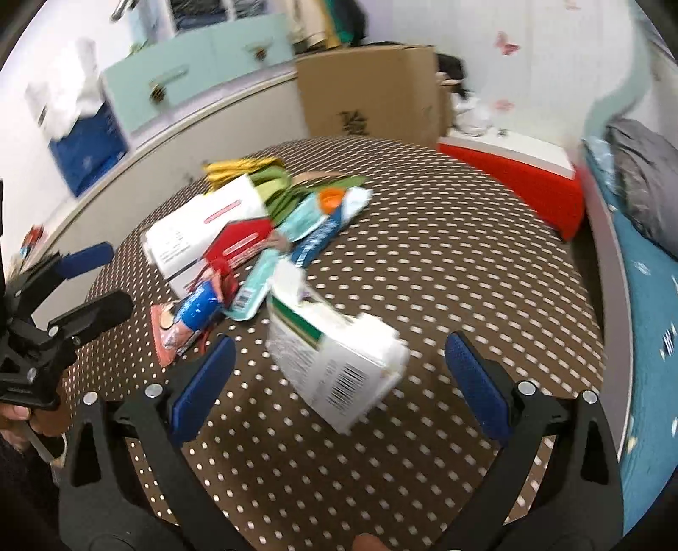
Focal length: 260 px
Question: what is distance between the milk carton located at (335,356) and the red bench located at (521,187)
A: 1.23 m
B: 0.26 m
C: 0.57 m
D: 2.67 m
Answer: A

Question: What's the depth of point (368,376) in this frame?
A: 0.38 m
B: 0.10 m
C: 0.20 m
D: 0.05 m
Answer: B

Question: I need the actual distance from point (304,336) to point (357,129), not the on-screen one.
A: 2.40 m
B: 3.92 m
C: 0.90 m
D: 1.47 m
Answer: C

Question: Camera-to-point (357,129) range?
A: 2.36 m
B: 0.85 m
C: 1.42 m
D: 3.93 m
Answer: B

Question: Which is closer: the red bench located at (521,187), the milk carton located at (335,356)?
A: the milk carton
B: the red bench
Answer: A

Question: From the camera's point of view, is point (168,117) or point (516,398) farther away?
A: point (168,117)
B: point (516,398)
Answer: A

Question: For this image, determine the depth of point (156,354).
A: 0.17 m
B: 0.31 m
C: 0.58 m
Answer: A

